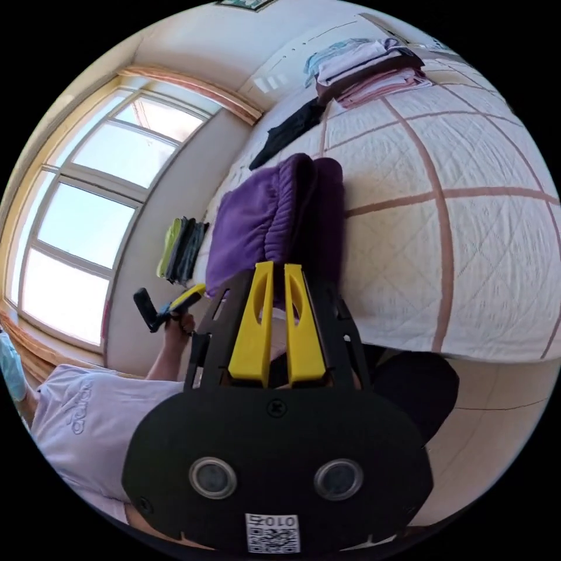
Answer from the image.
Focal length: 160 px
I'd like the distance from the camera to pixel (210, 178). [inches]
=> 41.5 in
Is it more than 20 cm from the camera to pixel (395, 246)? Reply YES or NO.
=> NO
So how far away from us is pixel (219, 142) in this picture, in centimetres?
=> 105.9 cm
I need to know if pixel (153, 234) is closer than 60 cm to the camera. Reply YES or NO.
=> NO
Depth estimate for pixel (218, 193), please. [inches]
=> 37.2 in
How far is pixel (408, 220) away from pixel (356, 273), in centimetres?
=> 7.5 cm
